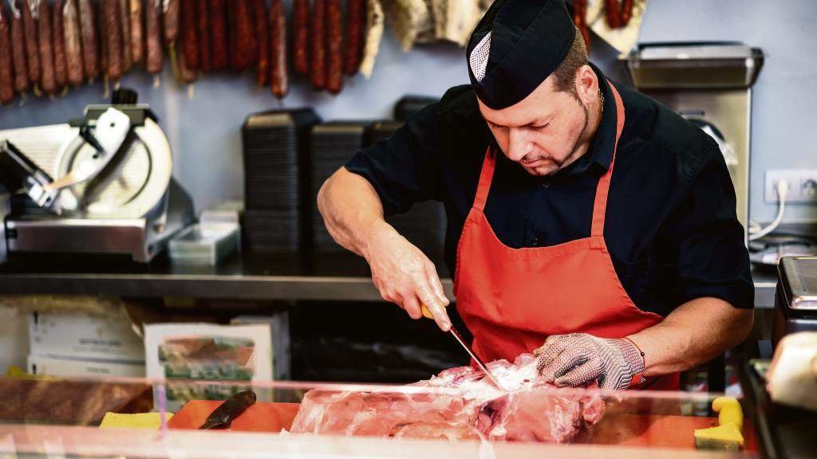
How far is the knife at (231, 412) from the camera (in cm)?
173.5
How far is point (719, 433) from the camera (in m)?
1.578
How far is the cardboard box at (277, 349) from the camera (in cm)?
355.5
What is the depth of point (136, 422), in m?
1.701
